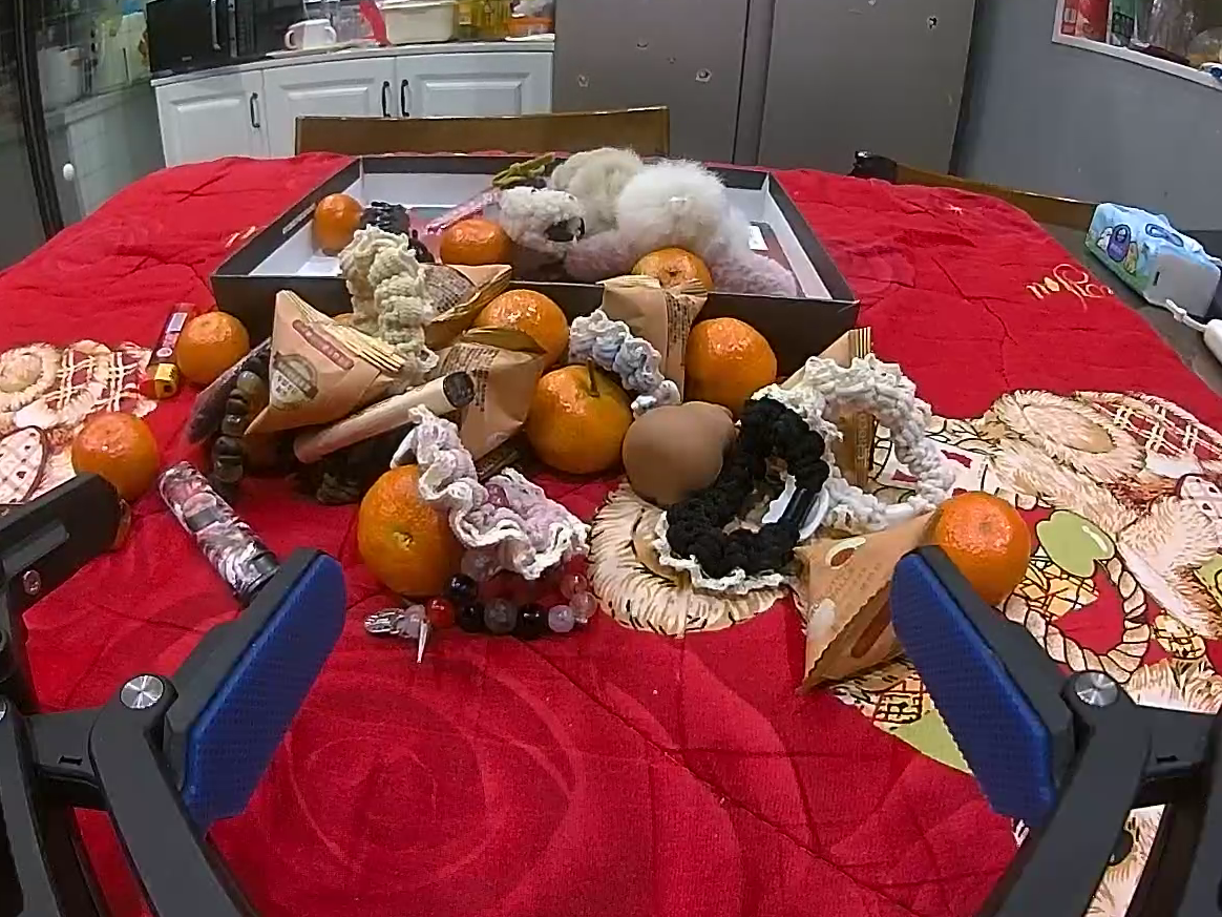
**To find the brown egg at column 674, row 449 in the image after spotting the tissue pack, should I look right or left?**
left

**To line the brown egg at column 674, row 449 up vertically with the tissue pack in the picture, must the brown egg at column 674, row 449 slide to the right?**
yes

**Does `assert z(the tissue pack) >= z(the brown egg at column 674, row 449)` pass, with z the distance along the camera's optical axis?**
yes

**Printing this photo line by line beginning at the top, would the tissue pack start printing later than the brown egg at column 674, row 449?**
no

